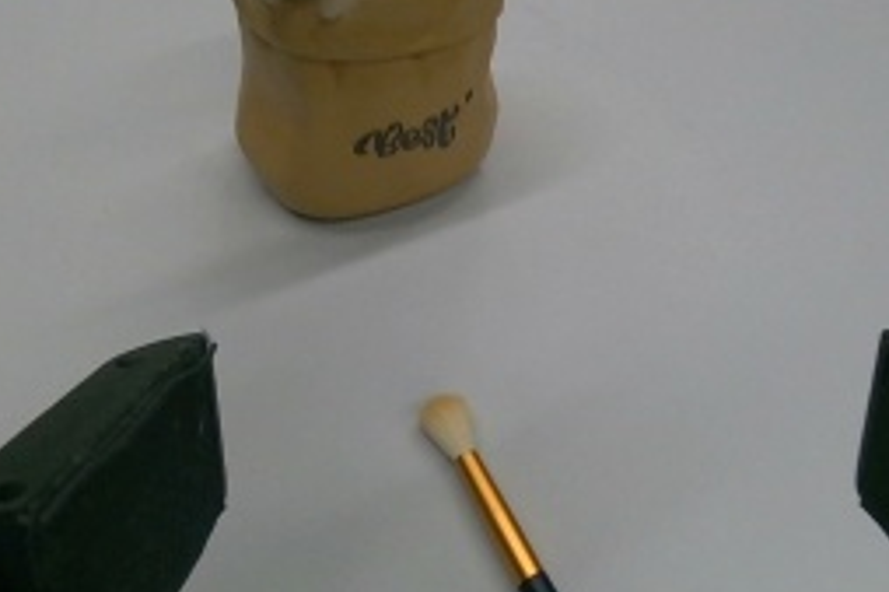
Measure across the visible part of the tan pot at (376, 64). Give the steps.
Physical span ≈ 7.3 cm
Opposite edges: (243, 63), (491, 63)
Span in the image = 491 - 243 = 248 px
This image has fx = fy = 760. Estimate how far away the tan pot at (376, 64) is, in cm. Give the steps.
Distance = focal length * physical span / span in the image = 760 * 7.3 / 248 = 22.4 cm
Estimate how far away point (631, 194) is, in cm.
26.6
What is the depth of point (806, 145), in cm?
28.9
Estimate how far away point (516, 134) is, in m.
0.28
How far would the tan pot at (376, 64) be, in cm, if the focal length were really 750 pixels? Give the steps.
Distance = focal length * physical span / span in the image = 750 * 7.3 / 248 = 22.1 cm
